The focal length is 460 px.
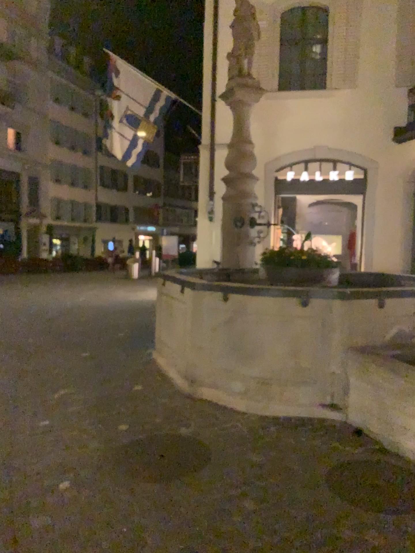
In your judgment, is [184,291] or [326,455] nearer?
[326,455]

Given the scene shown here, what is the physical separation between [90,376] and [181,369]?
3.36 feet

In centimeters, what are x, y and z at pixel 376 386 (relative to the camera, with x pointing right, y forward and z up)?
(127, 350, -87)

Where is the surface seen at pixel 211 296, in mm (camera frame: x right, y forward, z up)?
(49, 4414, -242)

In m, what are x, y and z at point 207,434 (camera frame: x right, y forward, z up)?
(0.01, 3.62, -1.28)

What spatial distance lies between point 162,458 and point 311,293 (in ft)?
5.92

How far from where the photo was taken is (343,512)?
2635 millimetres

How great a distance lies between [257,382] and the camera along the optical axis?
4.13 meters

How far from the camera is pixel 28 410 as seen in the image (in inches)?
163

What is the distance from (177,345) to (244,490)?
1987 mm

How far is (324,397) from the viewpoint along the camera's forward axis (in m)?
4.00

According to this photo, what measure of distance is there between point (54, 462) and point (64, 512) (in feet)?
2.05

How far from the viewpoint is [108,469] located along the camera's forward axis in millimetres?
3139

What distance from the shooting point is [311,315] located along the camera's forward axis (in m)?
4.01

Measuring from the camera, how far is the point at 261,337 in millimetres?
4113

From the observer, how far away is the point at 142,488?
114 inches

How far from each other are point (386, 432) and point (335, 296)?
3.75 feet

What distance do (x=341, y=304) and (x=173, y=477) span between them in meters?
1.97

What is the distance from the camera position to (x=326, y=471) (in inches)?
121
